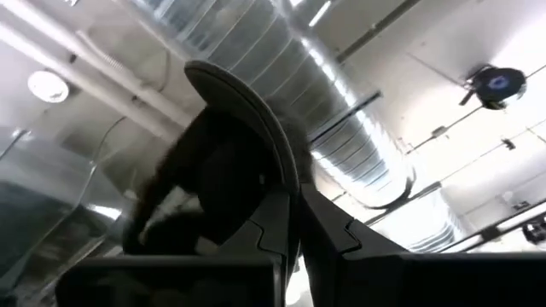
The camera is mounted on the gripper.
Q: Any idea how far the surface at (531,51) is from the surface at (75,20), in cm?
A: 291.1 cm
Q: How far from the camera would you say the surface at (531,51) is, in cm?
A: 200.8 cm
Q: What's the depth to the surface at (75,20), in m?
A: 1.295 m
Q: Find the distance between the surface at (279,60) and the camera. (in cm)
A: 132.5 cm
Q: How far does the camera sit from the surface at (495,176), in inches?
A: 119.4 in
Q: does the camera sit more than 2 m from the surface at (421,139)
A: yes
